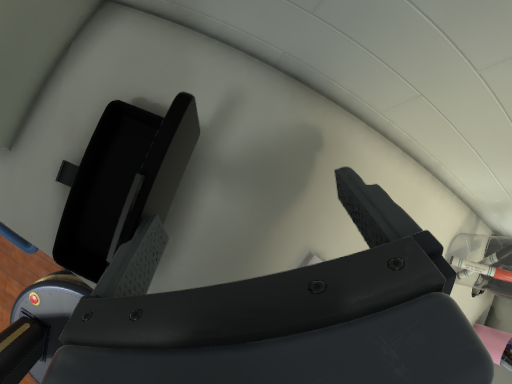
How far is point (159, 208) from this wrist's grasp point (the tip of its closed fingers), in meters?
0.08

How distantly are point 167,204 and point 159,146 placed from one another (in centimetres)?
8.0

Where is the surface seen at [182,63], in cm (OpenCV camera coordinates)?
(-9.0, -15.8, 28.5)

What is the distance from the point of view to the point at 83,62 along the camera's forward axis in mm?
252

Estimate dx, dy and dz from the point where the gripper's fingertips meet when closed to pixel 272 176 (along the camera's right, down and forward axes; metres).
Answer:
(0.026, -0.027, 0.153)

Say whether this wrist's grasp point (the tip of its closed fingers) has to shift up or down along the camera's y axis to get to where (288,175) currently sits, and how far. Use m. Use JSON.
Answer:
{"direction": "up", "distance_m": 0.029}

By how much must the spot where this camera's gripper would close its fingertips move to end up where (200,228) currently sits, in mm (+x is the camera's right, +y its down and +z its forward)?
(-56, 32, 130)

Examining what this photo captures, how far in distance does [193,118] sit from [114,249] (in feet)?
0.35

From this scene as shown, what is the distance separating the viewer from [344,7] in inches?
7.11

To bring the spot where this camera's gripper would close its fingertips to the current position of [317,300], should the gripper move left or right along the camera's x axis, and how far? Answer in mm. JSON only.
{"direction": "right", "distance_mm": 20}

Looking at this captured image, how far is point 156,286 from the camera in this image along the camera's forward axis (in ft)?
0.89

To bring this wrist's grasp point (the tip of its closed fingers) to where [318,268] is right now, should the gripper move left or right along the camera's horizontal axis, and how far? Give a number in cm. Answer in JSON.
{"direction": "right", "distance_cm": 2.2}

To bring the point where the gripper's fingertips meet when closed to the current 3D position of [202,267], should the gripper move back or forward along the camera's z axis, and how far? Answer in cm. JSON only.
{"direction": "forward", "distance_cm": 12.8}

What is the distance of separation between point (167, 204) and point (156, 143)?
0.266 feet

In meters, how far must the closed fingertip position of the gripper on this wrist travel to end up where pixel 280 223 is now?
0.16

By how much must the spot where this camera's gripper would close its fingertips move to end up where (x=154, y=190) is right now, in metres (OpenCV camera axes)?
(-0.058, -0.010, 0.001)

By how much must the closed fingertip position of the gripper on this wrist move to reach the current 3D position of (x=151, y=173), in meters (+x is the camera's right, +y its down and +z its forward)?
(-0.056, -0.020, -0.009)

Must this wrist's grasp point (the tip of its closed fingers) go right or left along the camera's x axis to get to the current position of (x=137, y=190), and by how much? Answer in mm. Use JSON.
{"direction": "left", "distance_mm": 63}

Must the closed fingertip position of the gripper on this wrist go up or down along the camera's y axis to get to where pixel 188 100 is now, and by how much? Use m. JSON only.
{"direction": "up", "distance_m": 0.067}

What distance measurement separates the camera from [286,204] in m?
0.31
